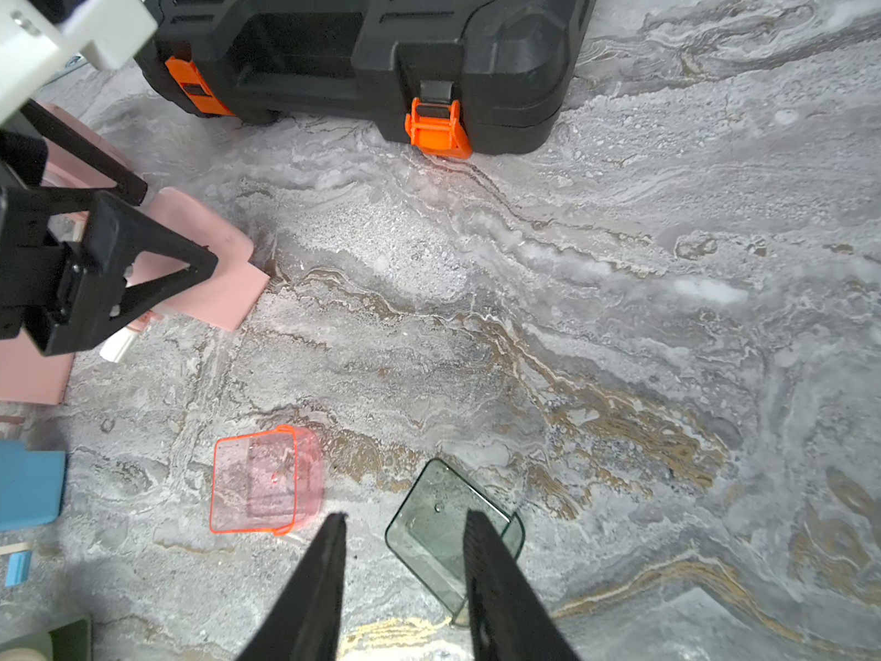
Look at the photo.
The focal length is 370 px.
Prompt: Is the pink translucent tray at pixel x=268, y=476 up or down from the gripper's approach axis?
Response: down

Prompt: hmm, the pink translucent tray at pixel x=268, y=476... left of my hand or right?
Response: left

